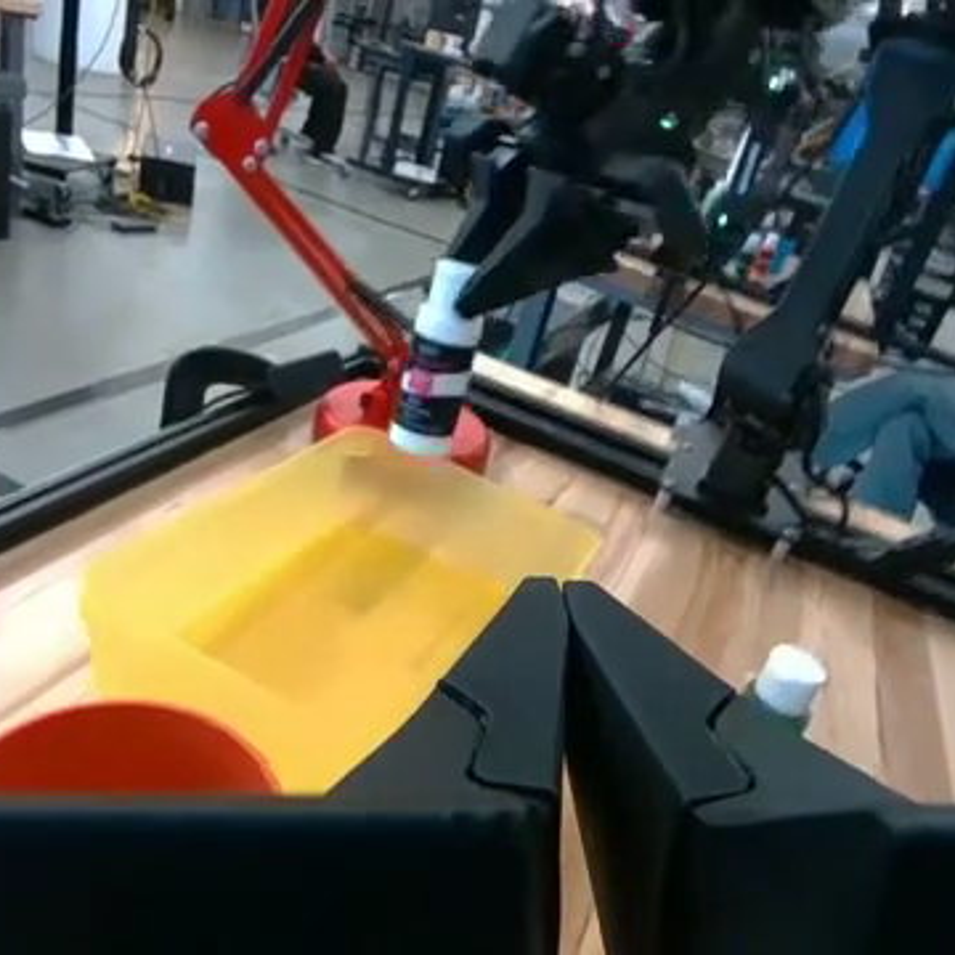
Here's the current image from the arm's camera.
As the camera sees it, how much left or right, up or down, and forward or back does the yellow tray at [287, 611] need to travel to get to the red cup at [104, 746]? Use m. Count right and down and forward as positive. Answer: (-0.001, +0.005, -0.245)
For a robot that picked up the bottle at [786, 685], which way would it carry it to reach the yellow tray at [287, 611], left or right in the frame? Answer: left
The bottle stays put while the red cup is moved to it. Is that move closer to the camera or farther from the camera? Answer: farther
Based on this camera view, which vertical direction (up or down) moves the gripper away from the bottle? Answer: up
